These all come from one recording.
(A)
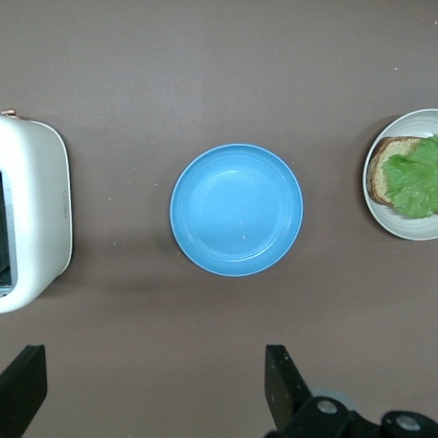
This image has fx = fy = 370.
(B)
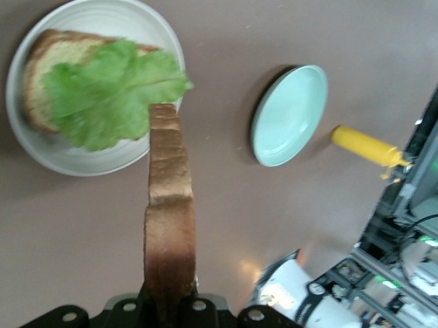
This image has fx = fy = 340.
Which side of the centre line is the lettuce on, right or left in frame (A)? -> Right
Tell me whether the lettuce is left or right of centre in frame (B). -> Left
